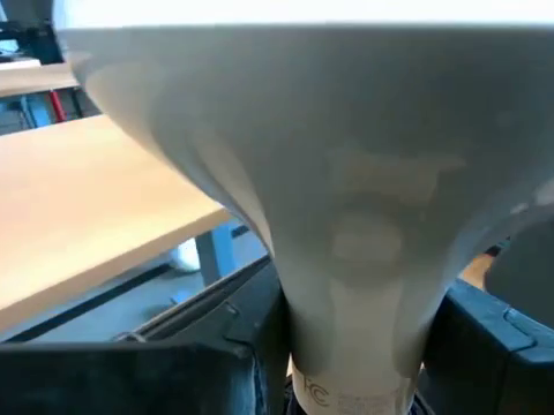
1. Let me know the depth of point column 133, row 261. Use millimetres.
Around 468 millimetres.
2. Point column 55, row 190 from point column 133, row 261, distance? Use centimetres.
Around 28.5 centimetres.
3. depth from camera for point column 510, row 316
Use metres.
Around 0.065 metres.
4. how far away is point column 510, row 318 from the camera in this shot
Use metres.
Around 0.064 metres.
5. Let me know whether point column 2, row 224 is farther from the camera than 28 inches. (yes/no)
No.
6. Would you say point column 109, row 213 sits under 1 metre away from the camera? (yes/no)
Yes.
